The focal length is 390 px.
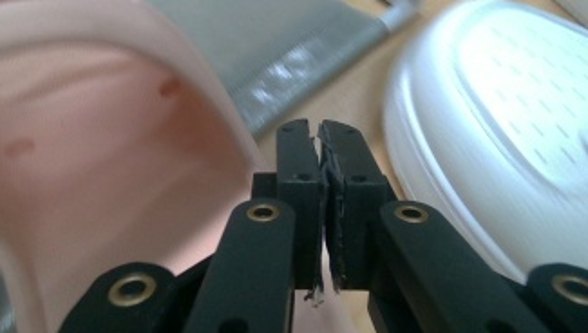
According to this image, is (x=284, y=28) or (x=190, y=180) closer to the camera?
(x=190, y=180)

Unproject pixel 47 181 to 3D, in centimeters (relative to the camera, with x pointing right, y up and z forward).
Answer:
(-10.1, -0.6, 15.9)

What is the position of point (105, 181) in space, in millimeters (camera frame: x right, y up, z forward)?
(-79, -6, 164)

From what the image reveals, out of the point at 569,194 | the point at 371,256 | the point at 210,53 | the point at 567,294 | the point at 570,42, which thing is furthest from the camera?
the point at 210,53

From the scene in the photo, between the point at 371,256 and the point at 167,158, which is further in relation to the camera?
the point at 167,158

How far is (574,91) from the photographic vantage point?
13.4 cm

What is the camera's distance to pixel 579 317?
53mm

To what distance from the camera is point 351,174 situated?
0.268 feet

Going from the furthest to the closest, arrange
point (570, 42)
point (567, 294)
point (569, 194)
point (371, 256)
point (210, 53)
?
1. point (210, 53)
2. point (570, 42)
3. point (569, 194)
4. point (371, 256)
5. point (567, 294)

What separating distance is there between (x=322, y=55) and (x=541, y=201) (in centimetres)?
12.7

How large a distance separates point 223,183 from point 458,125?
96 mm

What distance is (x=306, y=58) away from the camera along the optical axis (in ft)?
0.695

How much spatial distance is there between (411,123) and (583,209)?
0.211ft

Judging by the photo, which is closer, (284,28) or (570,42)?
(570,42)

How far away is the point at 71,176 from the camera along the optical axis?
162 millimetres

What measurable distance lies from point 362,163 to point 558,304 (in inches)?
1.67

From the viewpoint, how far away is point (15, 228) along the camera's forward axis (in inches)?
5.63

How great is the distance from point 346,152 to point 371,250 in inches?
0.91

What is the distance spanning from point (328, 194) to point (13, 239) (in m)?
0.125

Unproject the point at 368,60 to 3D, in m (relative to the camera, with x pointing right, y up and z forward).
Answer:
(0.041, 0.059, 0.219)

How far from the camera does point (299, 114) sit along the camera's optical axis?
7.89 inches

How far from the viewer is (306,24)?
0.750ft

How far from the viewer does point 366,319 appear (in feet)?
0.507
